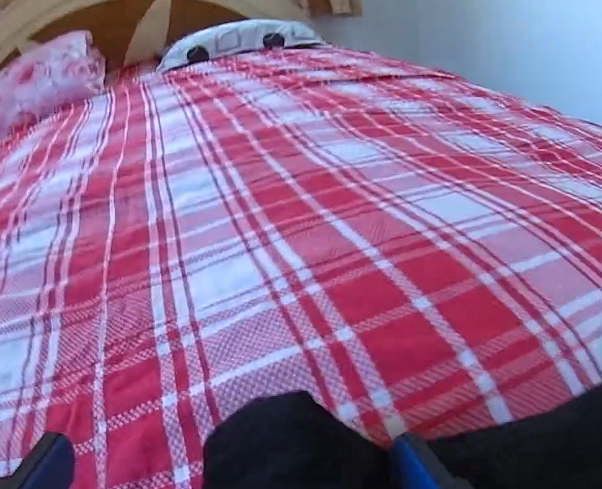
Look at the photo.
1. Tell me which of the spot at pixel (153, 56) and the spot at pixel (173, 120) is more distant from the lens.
The spot at pixel (153, 56).
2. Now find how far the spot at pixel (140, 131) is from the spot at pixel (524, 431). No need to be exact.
~631 mm.
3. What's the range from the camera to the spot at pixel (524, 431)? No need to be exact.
~116 mm.
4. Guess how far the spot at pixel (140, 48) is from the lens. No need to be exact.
~1430 mm.
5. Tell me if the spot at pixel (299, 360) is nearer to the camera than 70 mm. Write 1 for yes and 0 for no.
0
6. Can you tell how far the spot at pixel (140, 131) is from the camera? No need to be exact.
~588 mm.
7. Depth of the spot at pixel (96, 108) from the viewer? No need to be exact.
~854 mm.
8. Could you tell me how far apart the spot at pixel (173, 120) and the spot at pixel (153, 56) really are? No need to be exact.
~1118 mm.
